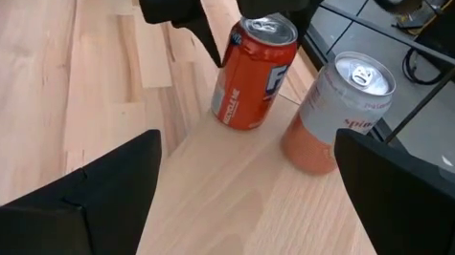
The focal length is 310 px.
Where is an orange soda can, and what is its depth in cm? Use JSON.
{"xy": [347, 100], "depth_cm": 26.0}
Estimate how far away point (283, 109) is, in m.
0.391
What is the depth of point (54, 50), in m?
0.446
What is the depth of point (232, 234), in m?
0.269
